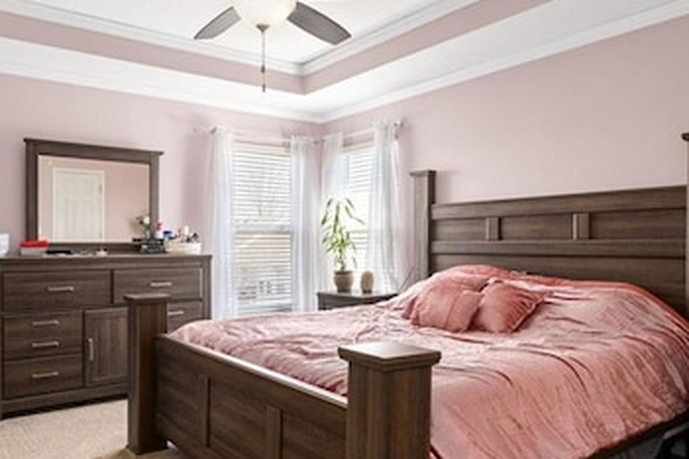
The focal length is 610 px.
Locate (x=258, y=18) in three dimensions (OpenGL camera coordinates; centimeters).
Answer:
(-43, 104, -302)

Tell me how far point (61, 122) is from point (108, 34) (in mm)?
813

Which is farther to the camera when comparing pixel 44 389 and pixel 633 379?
pixel 44 389

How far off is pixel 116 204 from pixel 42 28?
4.66 ft

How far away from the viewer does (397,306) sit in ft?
13.2

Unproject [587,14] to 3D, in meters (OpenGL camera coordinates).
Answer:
(1.43, 1.26, -3.63)

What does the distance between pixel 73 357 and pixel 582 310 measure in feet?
11.1

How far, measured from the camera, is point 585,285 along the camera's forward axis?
138 inches

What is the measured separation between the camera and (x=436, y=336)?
326cm

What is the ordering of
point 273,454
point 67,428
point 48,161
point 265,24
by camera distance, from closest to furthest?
1. point 273,454
2. point 265,24
3. point 67,428
4. point 48,161

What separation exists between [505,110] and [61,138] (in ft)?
11.0

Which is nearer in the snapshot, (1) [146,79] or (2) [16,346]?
(2) [16,346]

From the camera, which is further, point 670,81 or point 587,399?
point 670,81

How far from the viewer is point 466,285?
377 cm

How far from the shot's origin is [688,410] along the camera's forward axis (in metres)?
3.01

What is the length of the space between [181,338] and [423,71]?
9.13 feet

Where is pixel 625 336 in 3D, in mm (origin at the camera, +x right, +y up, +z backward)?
(1357, -519, -2954)

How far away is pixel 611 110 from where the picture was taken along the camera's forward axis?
12.4 ft

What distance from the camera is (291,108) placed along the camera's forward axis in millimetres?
5929

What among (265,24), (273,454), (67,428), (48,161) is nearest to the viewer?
(273,454)

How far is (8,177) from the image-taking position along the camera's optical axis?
450cm

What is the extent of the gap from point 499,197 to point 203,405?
260 centimetres

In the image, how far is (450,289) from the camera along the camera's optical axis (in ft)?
12.1
